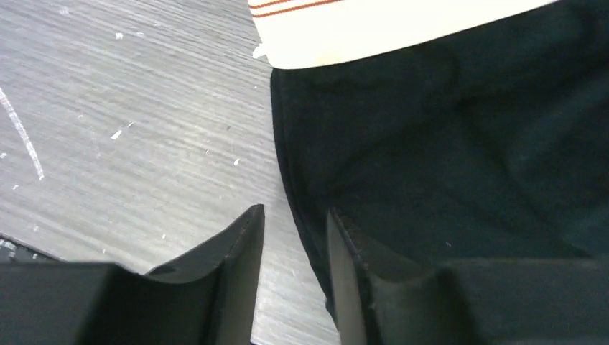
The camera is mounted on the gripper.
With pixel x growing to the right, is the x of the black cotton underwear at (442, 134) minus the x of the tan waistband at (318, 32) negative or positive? Positive.
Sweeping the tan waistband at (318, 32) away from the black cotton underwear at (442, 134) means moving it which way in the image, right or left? Left.
